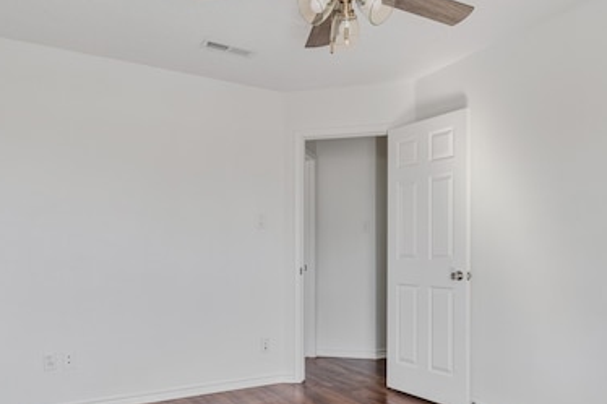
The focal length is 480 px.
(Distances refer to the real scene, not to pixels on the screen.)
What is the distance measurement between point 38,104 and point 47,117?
10 centimetres

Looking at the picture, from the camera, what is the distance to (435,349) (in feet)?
11.3

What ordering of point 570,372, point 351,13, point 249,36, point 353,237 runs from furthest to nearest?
point 353,237, point 249,36, point 570,372, point 351,13

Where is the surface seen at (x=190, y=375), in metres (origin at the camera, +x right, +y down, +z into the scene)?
(-0.88, 1.36, 3.66)

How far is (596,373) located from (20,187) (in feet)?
12.1

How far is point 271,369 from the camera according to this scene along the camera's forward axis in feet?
13.1

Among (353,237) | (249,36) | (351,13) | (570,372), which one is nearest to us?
(351,13)

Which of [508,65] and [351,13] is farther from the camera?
[508,65]

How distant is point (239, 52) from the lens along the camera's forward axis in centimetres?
350

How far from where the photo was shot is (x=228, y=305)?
3888 mm

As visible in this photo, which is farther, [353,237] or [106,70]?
[353,237]

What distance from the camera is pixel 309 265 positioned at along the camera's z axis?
492 cm

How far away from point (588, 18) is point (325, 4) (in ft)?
5.65

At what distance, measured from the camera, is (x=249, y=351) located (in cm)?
392

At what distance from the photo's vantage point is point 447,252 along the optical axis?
3.45 meters

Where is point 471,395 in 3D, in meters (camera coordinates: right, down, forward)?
(1.18, 1.36, 3.22)

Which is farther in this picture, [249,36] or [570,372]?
[249,36]

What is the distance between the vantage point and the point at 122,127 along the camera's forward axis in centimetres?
363

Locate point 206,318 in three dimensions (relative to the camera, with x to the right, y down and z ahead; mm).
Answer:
(-765, 939, 3782)

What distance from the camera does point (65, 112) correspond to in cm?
344

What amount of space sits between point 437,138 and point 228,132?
5.48 ft

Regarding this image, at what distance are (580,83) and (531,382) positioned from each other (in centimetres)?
180

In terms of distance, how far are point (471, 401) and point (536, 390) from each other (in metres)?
0.52
